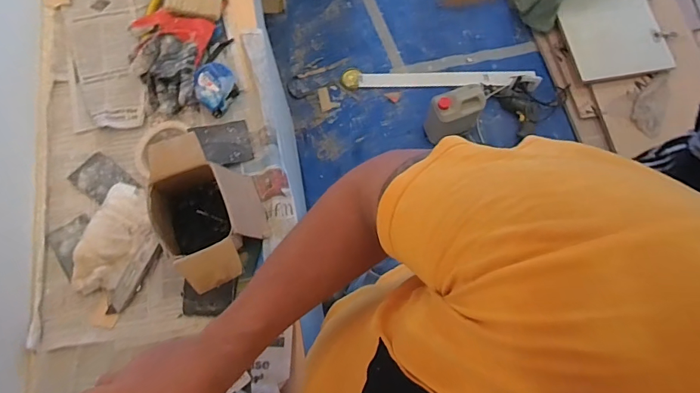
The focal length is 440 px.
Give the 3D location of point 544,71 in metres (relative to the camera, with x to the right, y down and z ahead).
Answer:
(0.769, -0.498, 1.732)

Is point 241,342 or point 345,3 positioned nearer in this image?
point 241,342

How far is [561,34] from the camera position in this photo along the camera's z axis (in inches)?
67.13

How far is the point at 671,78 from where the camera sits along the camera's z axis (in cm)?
166.5

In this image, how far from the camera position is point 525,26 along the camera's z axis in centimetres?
177.8

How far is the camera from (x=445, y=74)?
5.509 feet

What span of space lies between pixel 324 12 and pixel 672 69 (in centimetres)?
137.5

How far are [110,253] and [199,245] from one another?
14.5 cm

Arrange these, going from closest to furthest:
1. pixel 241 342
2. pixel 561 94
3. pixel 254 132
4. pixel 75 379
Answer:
pixel 241 342 → pixel 75 379 → pixel 254 132 → pixel 561 94

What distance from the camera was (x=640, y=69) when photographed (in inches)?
69.85

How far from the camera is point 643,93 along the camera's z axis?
1.679m

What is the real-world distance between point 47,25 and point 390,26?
50.19 inches

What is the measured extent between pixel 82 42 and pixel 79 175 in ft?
0.892

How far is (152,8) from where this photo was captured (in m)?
0.835

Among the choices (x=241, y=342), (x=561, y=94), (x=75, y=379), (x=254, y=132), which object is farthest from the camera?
(x=561, y=94)

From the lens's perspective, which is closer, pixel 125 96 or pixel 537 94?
pixel 125 96

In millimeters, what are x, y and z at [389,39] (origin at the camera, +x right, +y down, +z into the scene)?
(162, -643, 1787)

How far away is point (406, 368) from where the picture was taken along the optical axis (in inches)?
9.96

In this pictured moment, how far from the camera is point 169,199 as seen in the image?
0.665 metres

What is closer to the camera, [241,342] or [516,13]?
[241,342]

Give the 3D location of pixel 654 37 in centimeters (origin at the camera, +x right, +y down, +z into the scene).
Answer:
(117.8, -61.5, 169.1)

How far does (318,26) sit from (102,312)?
145.8cm

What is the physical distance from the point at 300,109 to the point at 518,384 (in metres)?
1.577
